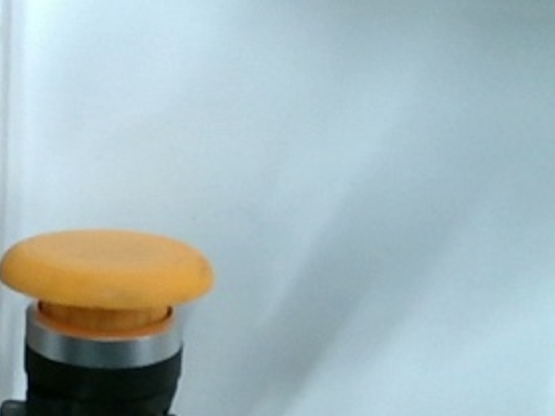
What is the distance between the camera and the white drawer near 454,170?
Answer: Depth: 28.0 cm.
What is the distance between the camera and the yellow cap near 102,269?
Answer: Depth: 14.5 cm.
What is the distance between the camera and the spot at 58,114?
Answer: Depth: 26.4 cm.
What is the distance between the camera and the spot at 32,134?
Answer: Depth: 26.4 cm.
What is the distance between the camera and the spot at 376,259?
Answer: Depth: 27.9 cm.
